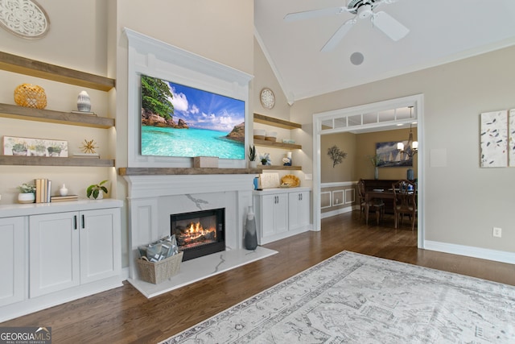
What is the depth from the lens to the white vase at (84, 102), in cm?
281.4
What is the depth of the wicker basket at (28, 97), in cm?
251.8
